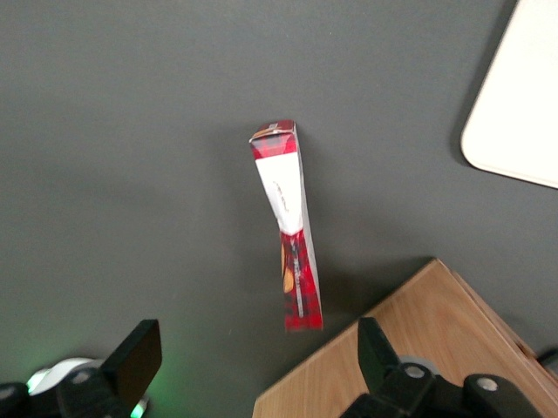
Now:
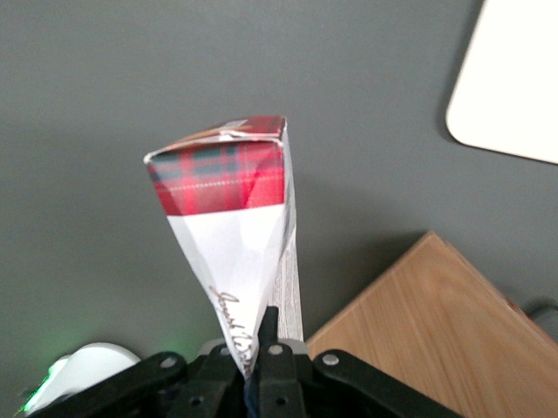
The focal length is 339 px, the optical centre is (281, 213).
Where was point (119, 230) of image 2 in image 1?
[102, 242]
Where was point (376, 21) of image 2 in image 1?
[390, 30]
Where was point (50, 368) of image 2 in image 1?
[28, 381]
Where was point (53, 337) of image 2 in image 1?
[30, 350]
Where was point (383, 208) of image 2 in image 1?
[386, 231]
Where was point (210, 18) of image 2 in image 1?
[206, 18]
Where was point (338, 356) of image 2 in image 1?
on the gripper
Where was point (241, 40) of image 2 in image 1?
[241, 44]
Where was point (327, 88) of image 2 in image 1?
[333, 101]
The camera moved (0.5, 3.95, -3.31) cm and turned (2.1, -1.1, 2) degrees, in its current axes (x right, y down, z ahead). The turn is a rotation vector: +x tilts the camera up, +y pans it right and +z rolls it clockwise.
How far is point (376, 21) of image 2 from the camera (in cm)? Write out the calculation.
In image 1: (390, 30)
Lens distortion: small
Without the rotation = (390, 30) rotated by (-2.1, 1.1, -2) degrees = (389, 41)
Shift in y = 41 - 21 = 20 px
Pixels from centre = 41 - 213 = -172 px
Depth = (focal length · move down - pixels from centre · move ahead) / shift = (339 · 3.95 - (-172) · (-3.31)) / 20 = (1339.05 - 569.32) / 20 = 769.73 / 20 = 38.5 cm
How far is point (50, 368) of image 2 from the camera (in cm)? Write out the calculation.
In image 1: (28, 381)
Lens distortion: small
Without the rotation = (28, 381) rotated by (-2.1, 1.1, -2) degrees = (39, 403)
Shift in y = 403 - 368 = 35 px
Pixels from centre = 403 - 213 = 190 px
Depth = (focal length · move down - pixels from centre · move ahead) / shift = (339 · 3.95 - 190 · (-3.31)) / 35 = (1339.05 - (-628.9)) / 35 = 1967.95 / 35 = 56.2 cm
